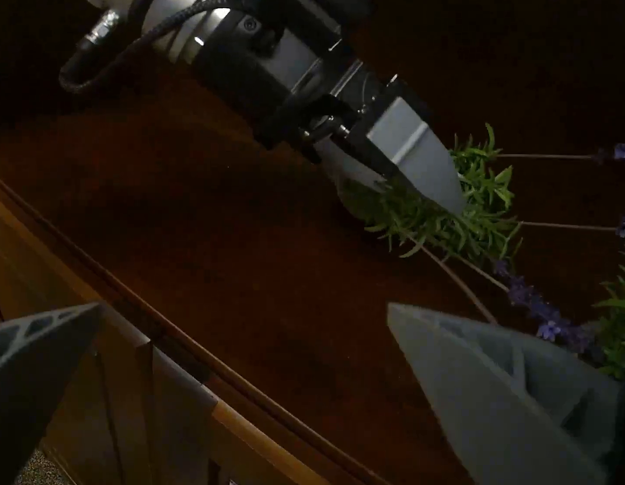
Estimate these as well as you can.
[request] which of the point at (406,173) and the point at (592,161) does the camera see from farther away
Answer in a sentence.
[reply] I'd go with the point at (592,161).
[request] The point at (269,80) vs the point at (70,295), which is nearer the lens? Answer in a sentence.
[reply] It's the point at (269,80).
[request] Could you tell me how far apart the point at (70,295) and the point at (285,276) really are? Tell me briefly.
[reply] Roughly 16.9 centimetres in a straight line.
[request] The point at (285,276) — depth? Answer in a sentence.
[reply] It's 33.3 centimetres away.
[request] What's the depth to the point at (333,263)? Answer in a sentence.
[reply] I'd estimate 35.6 centimetres.
[request] distance camera the point at (39,82)
Tell me briefly.
[reply] 49.6 centimetres or so.
[request] How long would a straight line from the point at (269,80) to the point at (333,263) be? Answer in a sentence.
[reply] It comes to 18.1 centimetres.
